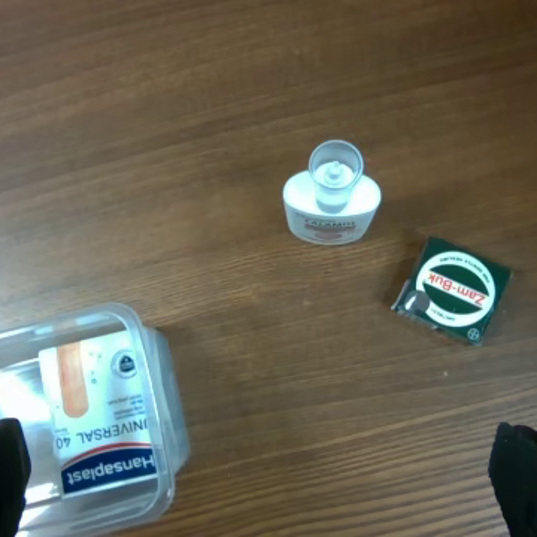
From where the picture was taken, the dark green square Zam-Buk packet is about 35.8 cm away.
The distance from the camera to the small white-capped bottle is 28.8 cm.
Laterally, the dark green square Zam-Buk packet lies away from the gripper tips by 13.2 cm right.
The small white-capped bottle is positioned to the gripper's right.
